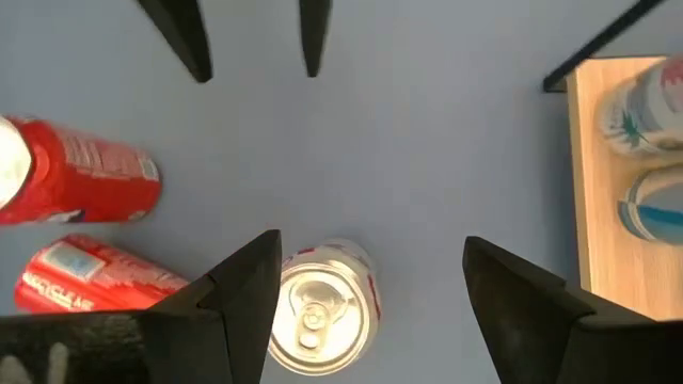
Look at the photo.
Operator: distance the shelf at [594, 160] and the surface at [528, 250]
Use cm.
Robot: Around 8.9 cm.
Operator: Quick one: depth of the surface at [629, 50] (cm)?
Robot: Around 29.3 cm.
Operator: How much is the distance from the surface at [354, 18] to the surface at [549, 31] (cm)?
Robot: Around 17.4 cm.
